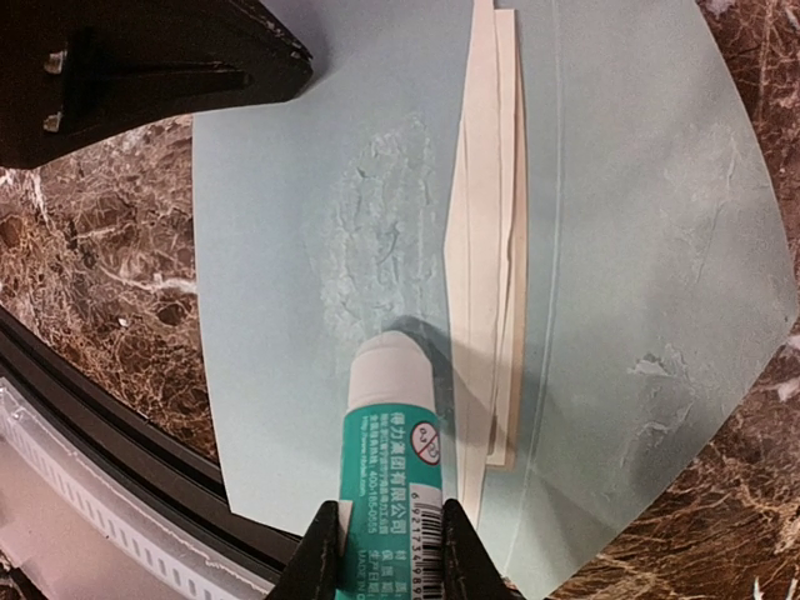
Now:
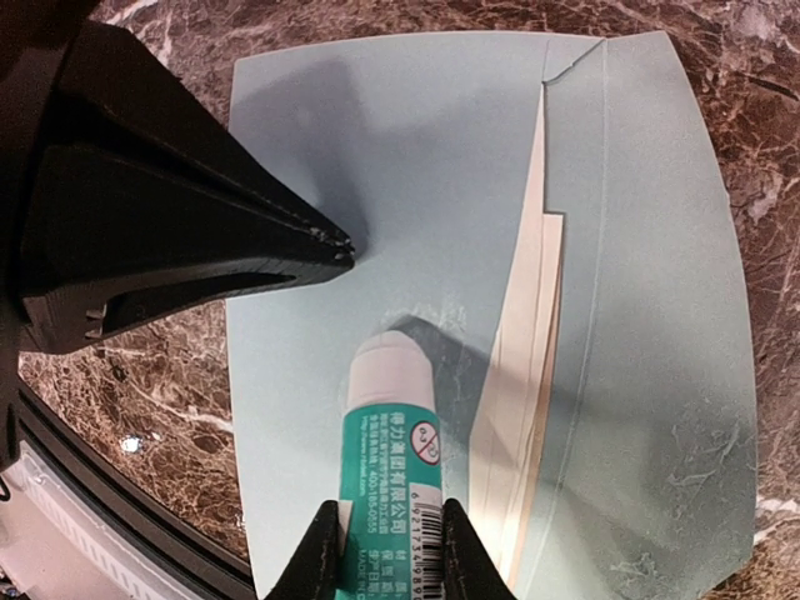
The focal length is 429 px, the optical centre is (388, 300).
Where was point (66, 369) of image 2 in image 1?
[41, 275]
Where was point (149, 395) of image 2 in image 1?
[117, 274]
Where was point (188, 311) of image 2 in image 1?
[157, 166]
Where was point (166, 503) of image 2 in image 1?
[133, 404]
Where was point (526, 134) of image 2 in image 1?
out of view
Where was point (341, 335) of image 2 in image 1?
[305, 151]
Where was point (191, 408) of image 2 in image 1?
[156, 275]
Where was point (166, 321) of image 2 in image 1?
[136, 186]
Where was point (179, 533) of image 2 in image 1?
[146, 441]
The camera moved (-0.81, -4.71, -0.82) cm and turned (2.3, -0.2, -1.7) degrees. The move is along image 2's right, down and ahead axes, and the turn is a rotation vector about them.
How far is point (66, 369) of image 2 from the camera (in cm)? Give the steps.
In image 1: (41, 275)
Lens distortion: too large to triangulate
Depth by eye ~ 18.0 cm
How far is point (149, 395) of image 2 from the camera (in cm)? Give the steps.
In image 1: (117, 274)
Lens distortion: too large to triangulate
Depth by eye ~ 15.7 cm
